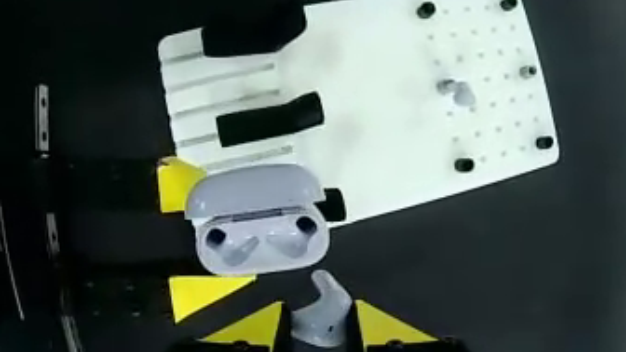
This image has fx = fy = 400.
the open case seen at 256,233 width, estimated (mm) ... 47
